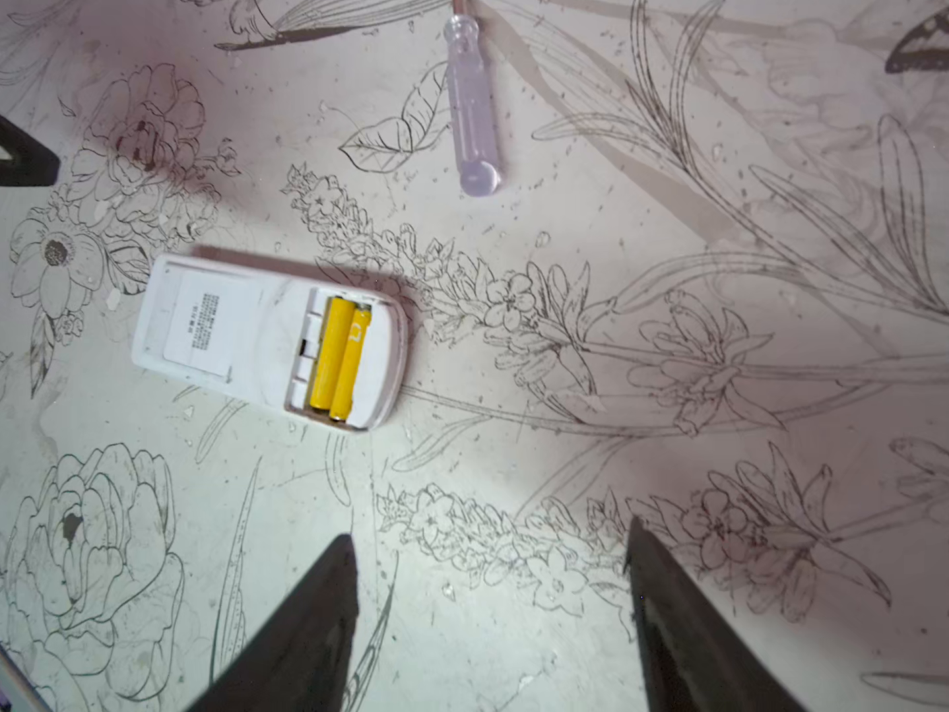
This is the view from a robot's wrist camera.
Compared with the fingertips, the yellow batteries at (x=332, y=359) sits off to the side by 6.3 cm left.
For the fingertips to be even with the yellow batteries at (x=332, y=359), the arm must advance 9.4 cm.
